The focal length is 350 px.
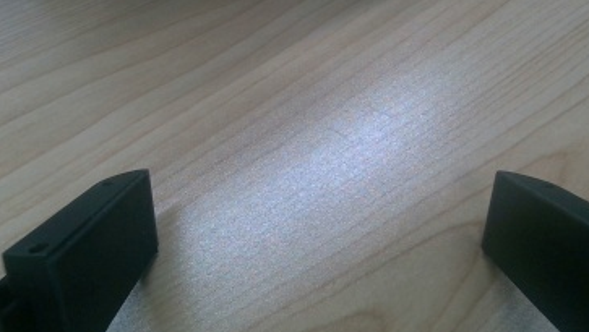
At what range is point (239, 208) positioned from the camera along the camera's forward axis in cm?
13.5

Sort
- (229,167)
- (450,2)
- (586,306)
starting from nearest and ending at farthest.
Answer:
(586,306)
(229,167)
(450,2)

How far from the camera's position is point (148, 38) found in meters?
0.178

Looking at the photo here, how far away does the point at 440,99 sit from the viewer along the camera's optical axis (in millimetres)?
159

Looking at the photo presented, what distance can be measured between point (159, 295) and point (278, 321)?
4.0 cm

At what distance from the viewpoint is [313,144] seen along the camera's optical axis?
148 millimetres

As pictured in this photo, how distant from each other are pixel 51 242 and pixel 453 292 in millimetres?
117

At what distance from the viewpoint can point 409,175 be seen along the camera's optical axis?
0.141m

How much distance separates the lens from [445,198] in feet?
0.449

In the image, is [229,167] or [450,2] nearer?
[229,167]

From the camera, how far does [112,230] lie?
3.10 inches

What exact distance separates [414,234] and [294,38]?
11.0 centimetres

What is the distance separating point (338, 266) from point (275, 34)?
0.118 meters

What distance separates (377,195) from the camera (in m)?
0.137

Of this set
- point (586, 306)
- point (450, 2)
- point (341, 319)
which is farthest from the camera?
point (450, 2)

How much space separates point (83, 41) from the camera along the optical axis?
176 mm

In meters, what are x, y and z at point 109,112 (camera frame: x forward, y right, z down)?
(0.156, -0.083, -0.024)

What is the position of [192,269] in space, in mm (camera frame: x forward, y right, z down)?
(121, -35, 36)

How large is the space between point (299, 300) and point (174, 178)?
0.068 m

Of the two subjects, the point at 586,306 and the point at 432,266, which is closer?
the point at 586,306

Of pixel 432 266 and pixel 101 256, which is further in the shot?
pixel 432 266

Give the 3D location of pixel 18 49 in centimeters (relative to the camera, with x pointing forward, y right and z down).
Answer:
(17.7, -14.2, -6.0)
